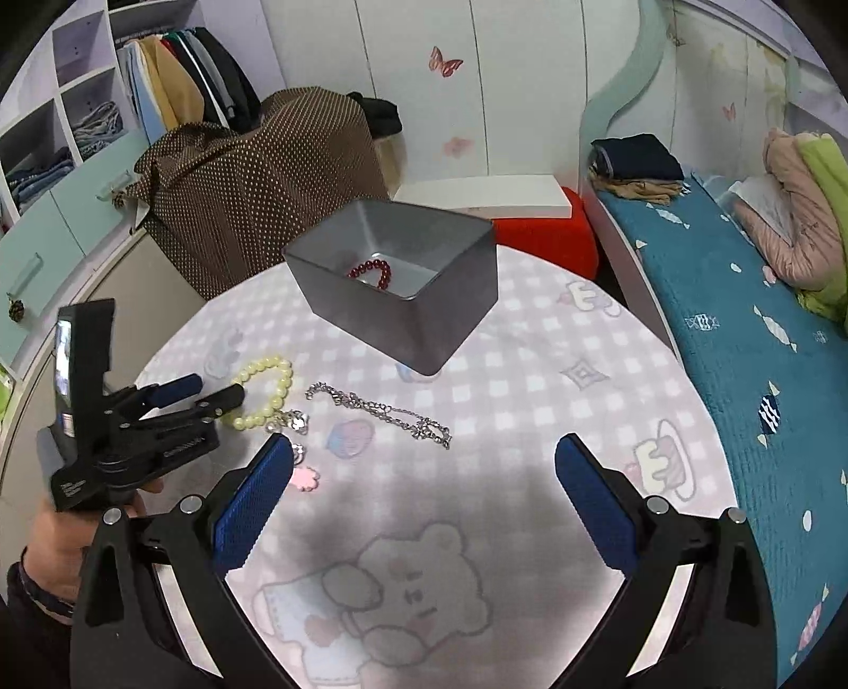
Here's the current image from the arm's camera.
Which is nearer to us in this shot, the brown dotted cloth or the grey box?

The grey box.

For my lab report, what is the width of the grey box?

11.3 cm.

